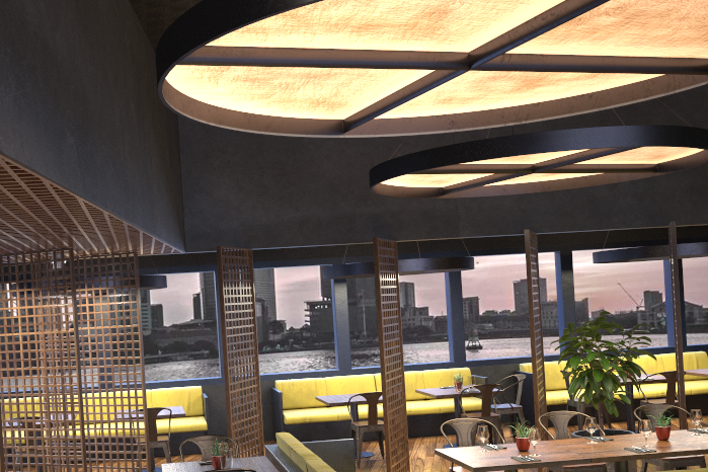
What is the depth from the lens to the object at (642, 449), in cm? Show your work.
Edge pixels: (624, 449), (656, 450)
Actual size across the view ≈ 24.1 cm
Apparent size = √((656 − 624)² + (450 − 449)²) = 32 px
Focal length ≈ 900 px
Distance from the camera = focal length × actual size / apparent size = 900 × 24.1 / 32 = 677.8 cm
